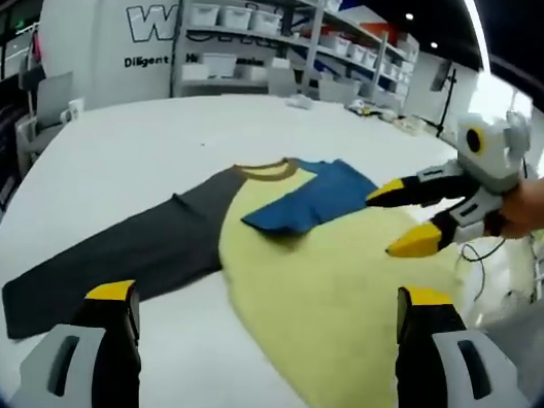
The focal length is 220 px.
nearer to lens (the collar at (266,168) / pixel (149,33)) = the collar at (266,168)
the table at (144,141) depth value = 0.46 meters
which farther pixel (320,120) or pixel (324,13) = pixel (324,13)
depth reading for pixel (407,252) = 0.15 meters
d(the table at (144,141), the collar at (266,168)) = 0.31 meters
